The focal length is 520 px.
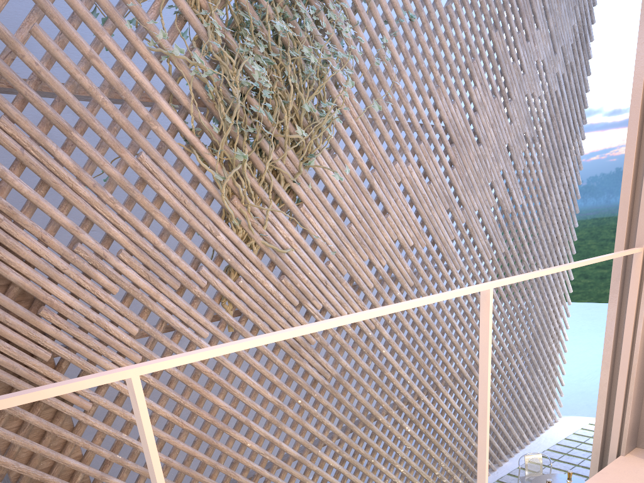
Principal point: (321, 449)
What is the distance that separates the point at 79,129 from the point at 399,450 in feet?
7.44

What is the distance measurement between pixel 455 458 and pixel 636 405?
268 cm

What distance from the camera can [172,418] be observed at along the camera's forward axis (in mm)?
2031

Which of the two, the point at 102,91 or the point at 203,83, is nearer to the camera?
the point at 102,91

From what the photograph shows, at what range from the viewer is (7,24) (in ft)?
8.40

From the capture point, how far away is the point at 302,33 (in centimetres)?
211

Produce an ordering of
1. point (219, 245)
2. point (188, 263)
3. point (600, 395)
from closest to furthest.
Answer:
1. point (600, 395)
2. point (219, 245)
3. point (188, 263)

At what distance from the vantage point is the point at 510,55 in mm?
3296

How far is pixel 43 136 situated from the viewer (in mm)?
1531

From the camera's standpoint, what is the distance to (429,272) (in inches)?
126

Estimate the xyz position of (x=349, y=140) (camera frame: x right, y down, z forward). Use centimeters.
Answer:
(13, -144, 241)

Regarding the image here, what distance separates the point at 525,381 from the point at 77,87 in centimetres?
402

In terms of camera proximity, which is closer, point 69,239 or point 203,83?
point 203,83

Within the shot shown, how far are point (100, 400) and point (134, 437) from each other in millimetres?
1741

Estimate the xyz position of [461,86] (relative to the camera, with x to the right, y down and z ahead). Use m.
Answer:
(0.80, -2.07, 2.95)

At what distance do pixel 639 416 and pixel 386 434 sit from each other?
3.85 meters

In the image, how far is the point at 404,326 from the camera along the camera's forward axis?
3041mm

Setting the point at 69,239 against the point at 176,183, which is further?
the point at 69,239

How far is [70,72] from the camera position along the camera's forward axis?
1557 millimetres

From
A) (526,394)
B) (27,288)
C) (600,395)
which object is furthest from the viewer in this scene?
(526,394)

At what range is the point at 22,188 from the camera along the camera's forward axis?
152cm

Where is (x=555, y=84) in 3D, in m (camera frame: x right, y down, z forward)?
(1.69, -2.65, 3.75)

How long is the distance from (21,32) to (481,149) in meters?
2.64
